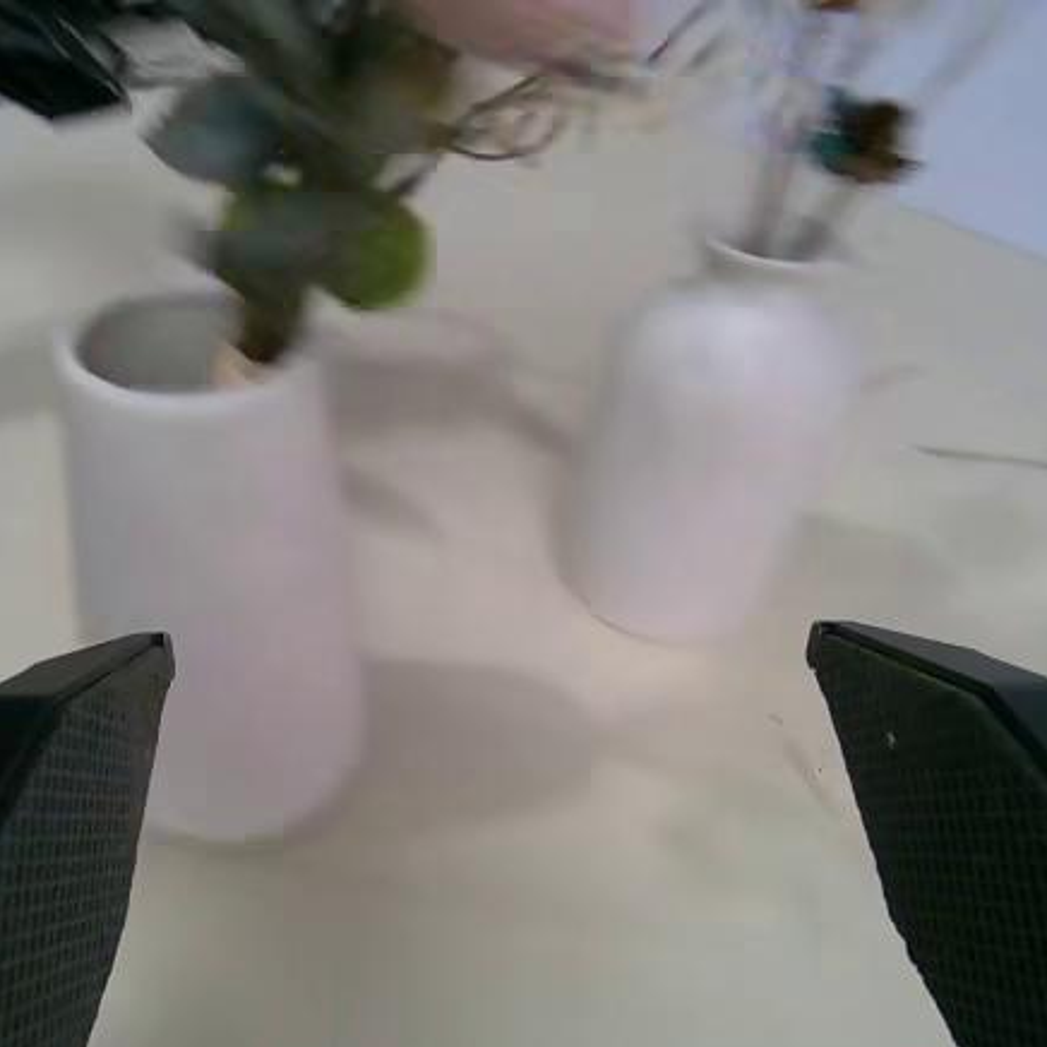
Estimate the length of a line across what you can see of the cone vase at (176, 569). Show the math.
True size ≈ 6.2 cm
Opposite edges: (77, 579), (352, 552)
Apparent size = √((352 − 77)² + (579 − 552)²) = 276 px
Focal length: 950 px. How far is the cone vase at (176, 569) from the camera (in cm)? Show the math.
Distance from the camera = focal length × true size ÷ apparent size = 950 × 6.2 ÷ 276 = 21.3 cm
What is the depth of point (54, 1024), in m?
0.070
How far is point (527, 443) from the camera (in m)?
0.401
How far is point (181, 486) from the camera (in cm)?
18.4
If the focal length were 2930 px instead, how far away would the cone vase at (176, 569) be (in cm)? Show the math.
Distance from the camera = focal length × true size ÷ apparent size = 2930 × 6.2 ÷ 276 = 65.8 cm
